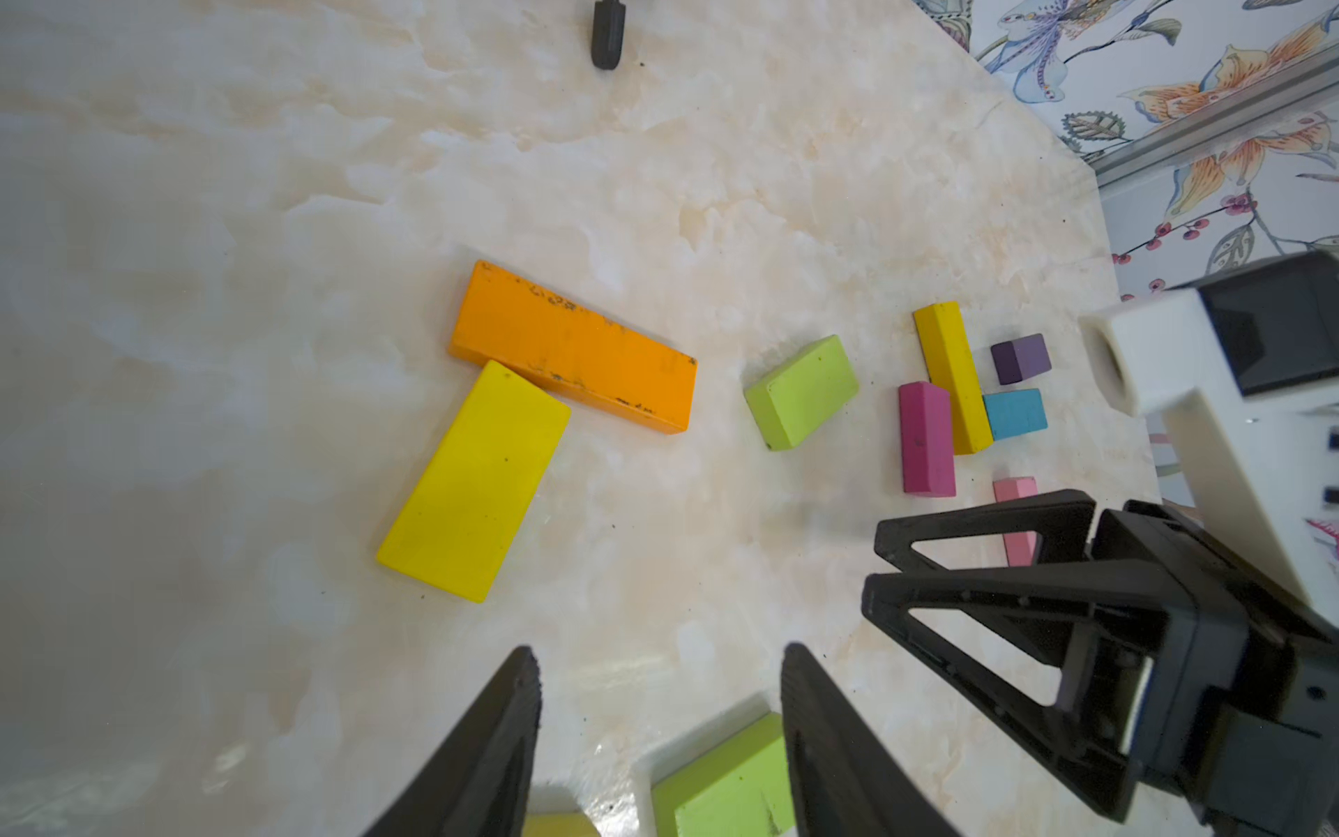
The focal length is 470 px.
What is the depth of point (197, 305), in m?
0.12
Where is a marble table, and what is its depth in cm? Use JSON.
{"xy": [218, 218], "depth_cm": 12.5}
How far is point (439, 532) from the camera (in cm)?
12.8
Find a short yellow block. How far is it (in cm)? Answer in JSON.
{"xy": [474, 480], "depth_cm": 13.4}
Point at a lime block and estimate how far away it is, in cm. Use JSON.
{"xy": [800, 391], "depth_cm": 21.4}
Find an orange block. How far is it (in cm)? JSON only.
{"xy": [573, 348], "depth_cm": 15.8}
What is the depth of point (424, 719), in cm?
13.1
